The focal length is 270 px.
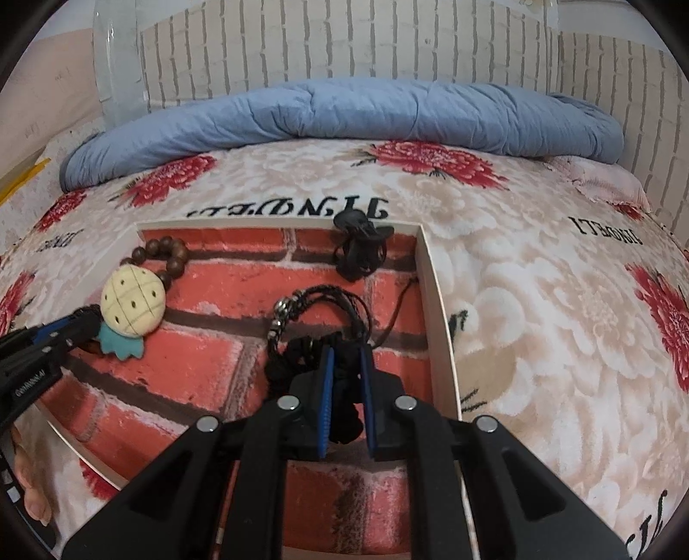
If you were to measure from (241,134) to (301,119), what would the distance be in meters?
0.153

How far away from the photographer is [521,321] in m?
0.174

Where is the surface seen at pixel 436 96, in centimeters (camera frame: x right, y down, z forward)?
(22.5, -46.0, 51.1)

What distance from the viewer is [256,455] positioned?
0.169ft

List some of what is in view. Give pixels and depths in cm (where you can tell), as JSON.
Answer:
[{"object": "metal clasp", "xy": [282, 307], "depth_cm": 17.2}, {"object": "black ruffled band", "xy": [297, 358]}]

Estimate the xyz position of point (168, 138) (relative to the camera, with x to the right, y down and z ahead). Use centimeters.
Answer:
(-46.9, -38.1, 50.7)

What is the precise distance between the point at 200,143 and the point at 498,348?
0.721 meters

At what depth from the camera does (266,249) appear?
0.248 metres

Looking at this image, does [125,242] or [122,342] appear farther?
[125,242]

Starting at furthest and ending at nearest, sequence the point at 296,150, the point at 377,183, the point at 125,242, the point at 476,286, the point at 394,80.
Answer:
the point at 394,80
the point at 296,150
the point at 377,183
the point at 125,242
the point at 476,286

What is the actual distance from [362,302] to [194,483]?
161mm

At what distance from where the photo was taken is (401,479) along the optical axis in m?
0.109

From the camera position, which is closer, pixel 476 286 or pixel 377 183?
pixel 476 286

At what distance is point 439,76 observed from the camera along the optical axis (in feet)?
2.447

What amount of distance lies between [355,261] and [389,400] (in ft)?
0.448

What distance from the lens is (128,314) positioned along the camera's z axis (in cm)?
14.3

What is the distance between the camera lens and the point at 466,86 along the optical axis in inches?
21.59

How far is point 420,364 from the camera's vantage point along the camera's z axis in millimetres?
161
